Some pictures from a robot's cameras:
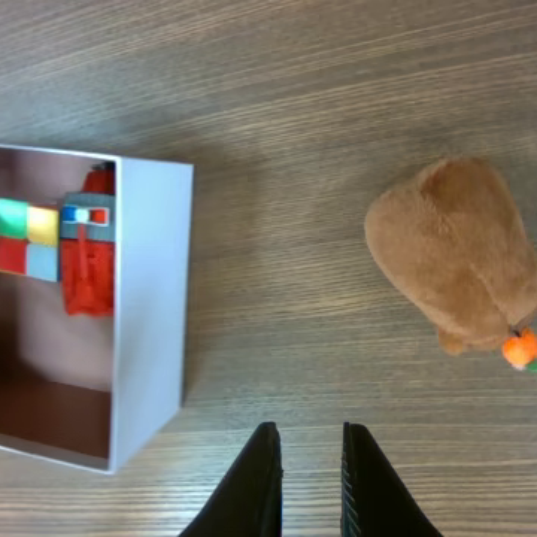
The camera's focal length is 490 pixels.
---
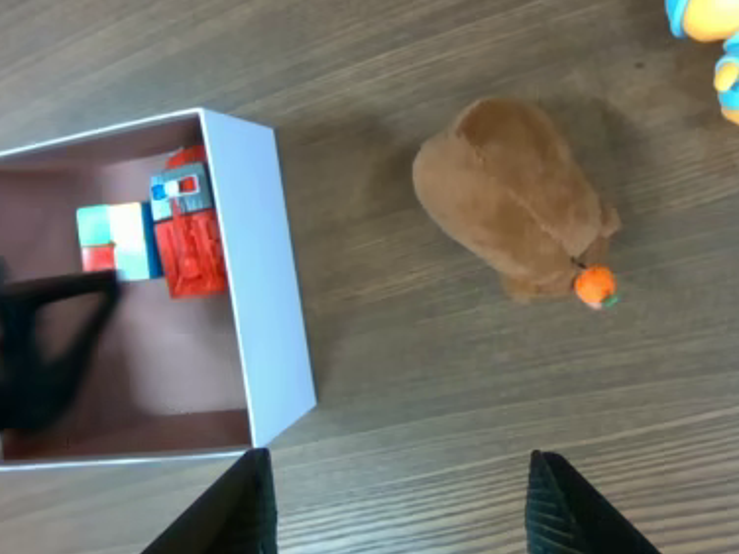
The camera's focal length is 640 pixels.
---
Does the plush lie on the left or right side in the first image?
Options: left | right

right

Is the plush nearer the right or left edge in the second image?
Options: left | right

right

